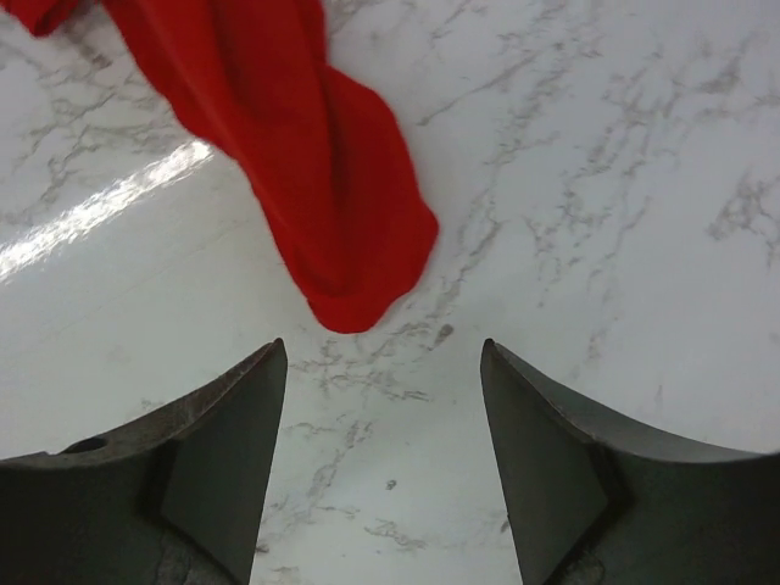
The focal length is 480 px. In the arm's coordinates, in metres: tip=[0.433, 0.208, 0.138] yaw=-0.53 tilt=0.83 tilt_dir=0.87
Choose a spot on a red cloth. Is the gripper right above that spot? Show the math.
Red cloth: pixel (245, 76)
Spot straight below the gripper: (346, 324)
Gap right in the picture ≈ -0.047 m
Gap up in the picture ≈ 0.114 m
Picture right, in the arm's axes = (cos(yaw), sin(yaw)) = (cos(-0.53), sin(-0.53)) = (0.863, -0.506)
Picture up, in the arm's axes = (-sin(yaw), cos(yaw)) = (0.506, 0.863)
Move = gap right · picture right + gap up · picture up = -0.047 · (0.863, -0.506) + 0.114 · (0.506, 0.863) = (0.017, 0.122) m
Goal = tip + move = (0.433, 0.208) + (0.017, 0.122) = (0.450, 0.330) m
Distance to move = √(0.017² + 0.122²) = 0.123 m
Lined up (within 0.02 m)? 0.123 ≥ 0.02, so no
